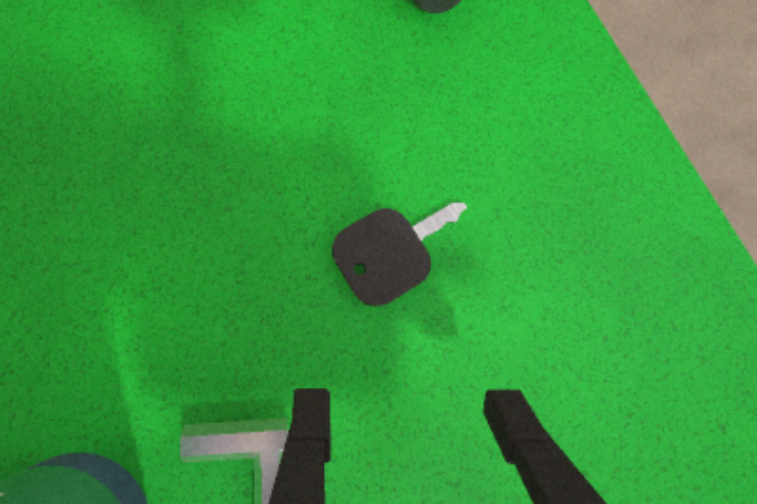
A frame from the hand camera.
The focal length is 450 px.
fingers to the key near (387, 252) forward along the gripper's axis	4.1 cm
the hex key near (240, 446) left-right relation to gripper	left
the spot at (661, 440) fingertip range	8.8 cm
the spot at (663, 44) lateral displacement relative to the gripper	right 25.9 cm
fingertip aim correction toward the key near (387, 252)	left 0.0 cm, up 2.4 cm
